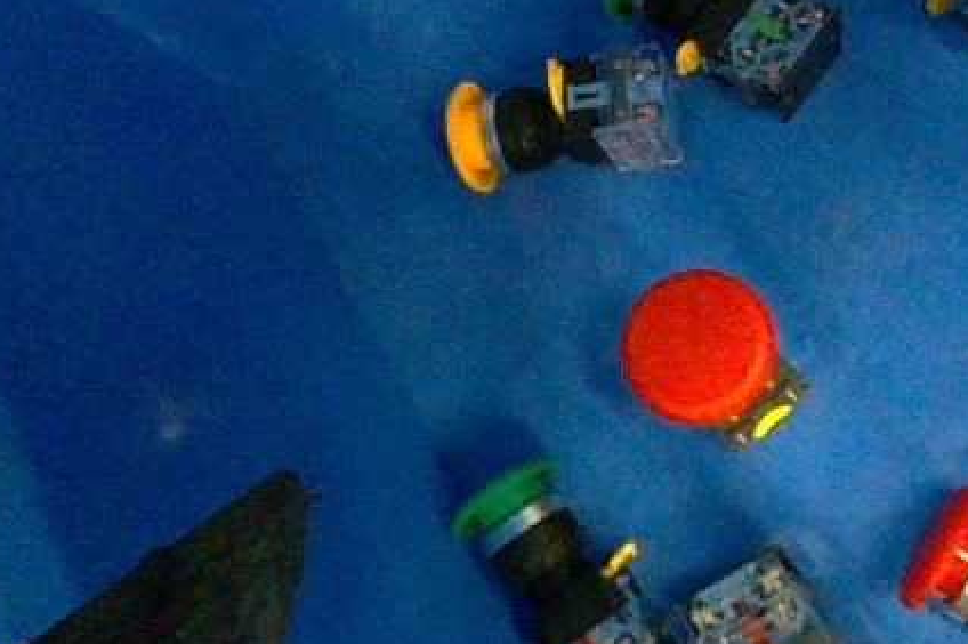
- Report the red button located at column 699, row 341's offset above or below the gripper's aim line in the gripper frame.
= 1.6 inches down
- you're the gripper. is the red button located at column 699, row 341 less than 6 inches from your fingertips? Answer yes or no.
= yes
